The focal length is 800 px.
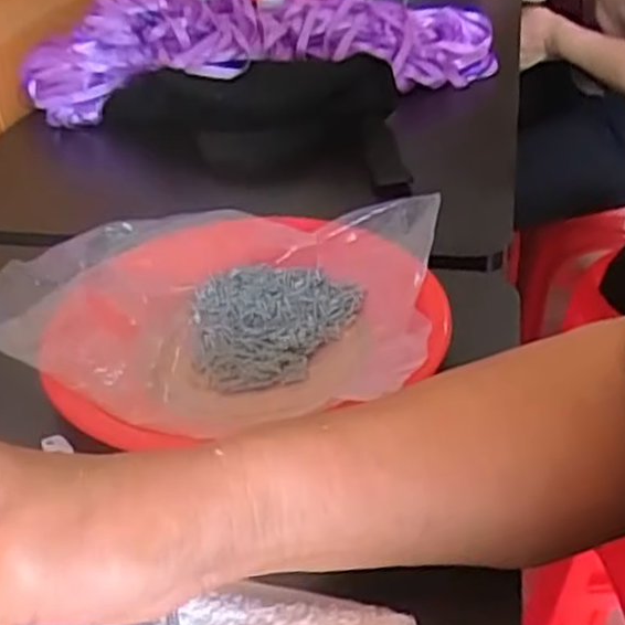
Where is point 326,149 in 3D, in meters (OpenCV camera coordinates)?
(0.013, -0.151, 0.745)

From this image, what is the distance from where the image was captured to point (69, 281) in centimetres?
46.0

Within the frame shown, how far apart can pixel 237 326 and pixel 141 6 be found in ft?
1.406

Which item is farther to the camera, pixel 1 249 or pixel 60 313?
pixel 1 249

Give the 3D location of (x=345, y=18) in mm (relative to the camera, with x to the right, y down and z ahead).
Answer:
(35, -313, 858)

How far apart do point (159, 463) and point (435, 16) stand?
0.788m

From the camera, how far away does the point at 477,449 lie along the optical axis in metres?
0.305

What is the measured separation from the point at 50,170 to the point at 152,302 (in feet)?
1.071

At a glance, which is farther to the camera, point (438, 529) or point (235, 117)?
point (235, 117)

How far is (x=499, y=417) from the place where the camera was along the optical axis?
31.6 centimetres

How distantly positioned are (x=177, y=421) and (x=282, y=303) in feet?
0.361

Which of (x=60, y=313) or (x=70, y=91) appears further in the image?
(x=70, y=91)

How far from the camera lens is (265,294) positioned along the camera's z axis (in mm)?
506

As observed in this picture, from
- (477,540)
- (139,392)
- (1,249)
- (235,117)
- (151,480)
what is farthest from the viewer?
(235,117)

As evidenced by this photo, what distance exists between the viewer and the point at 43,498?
8.96 inches

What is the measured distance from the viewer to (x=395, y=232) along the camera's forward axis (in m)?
0.521

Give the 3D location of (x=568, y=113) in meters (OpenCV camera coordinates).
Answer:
(0.391, -0.304, 1.231)

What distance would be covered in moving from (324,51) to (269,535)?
679 mm

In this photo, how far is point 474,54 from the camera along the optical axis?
88.7cm

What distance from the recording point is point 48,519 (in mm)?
224

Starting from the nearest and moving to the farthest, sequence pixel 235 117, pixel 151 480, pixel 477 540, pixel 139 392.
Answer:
pixel 151 480 < pixel 477 540 < pixel 139 392 < pixel 235 117

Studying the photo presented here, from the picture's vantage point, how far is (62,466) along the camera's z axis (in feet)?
0.793

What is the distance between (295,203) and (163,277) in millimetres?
280
